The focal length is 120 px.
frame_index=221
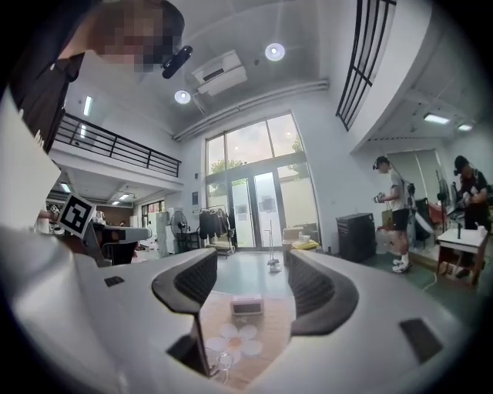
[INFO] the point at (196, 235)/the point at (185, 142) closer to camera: point at (196, 235)
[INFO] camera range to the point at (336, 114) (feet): 8.1
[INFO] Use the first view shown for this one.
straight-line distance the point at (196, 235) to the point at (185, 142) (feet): 13.3
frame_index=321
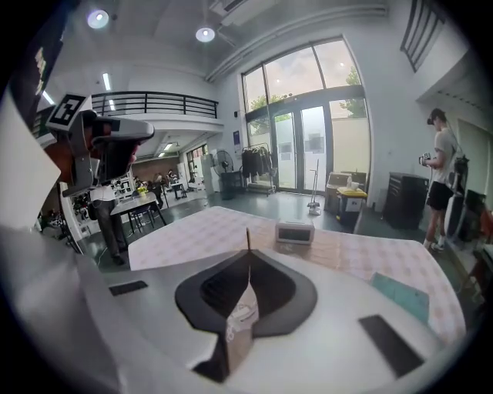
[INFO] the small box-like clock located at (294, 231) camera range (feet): 1.2
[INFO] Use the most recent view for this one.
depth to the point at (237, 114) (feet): 11.6
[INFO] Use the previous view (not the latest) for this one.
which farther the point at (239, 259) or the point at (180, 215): point at (180, 215)
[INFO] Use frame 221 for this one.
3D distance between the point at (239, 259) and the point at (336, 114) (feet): 16.1
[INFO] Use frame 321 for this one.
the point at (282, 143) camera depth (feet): 10.3
